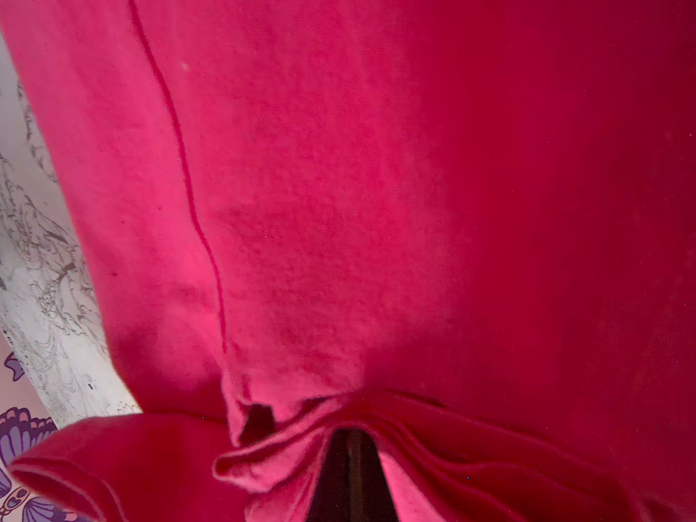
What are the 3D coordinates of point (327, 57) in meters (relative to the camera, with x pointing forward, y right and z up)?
(0.060, -0.004, 0.033)

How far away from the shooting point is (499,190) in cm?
5.6

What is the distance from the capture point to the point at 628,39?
1.63 inches

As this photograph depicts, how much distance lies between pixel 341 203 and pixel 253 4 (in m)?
0.037

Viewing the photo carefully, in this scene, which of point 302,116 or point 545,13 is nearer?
point 545,13

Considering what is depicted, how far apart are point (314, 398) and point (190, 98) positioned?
0.074 meters

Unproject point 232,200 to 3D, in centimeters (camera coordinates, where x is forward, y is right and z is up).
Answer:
(7.8, -2.6, 1.3)

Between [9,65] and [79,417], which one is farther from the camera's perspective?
[79,417]

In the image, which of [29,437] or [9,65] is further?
[29,437]

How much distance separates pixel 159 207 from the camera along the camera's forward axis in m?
0.101

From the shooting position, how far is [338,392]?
0.086 metres

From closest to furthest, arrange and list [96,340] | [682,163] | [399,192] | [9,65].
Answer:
[682,163] → [399,192] → [9,65] → [96,340]

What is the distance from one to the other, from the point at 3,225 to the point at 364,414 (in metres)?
0.317

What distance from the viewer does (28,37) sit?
9.5 cm

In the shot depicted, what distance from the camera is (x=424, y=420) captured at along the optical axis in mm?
79

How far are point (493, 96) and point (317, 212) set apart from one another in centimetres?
3.9

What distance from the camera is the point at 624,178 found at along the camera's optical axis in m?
0.046

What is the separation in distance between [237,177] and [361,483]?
0.223ft

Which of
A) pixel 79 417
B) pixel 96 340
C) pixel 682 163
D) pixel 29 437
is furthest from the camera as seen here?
pixel 29 437

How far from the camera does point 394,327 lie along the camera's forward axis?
7.7cm

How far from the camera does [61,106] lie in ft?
0.324

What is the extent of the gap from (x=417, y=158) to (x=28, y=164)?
224 mm

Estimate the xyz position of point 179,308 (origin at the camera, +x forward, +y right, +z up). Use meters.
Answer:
(0.118, -0.058, -0.015)
